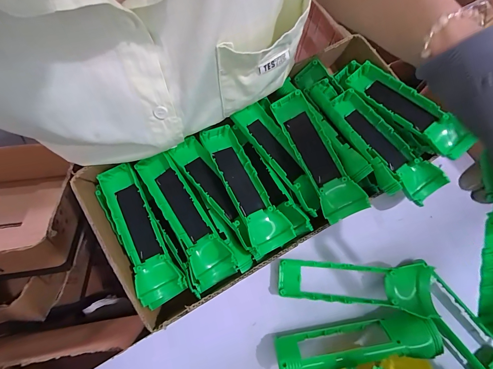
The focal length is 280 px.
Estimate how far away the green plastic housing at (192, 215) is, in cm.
32.6
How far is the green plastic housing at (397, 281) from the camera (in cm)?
31.2
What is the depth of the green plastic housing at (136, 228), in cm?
33.2
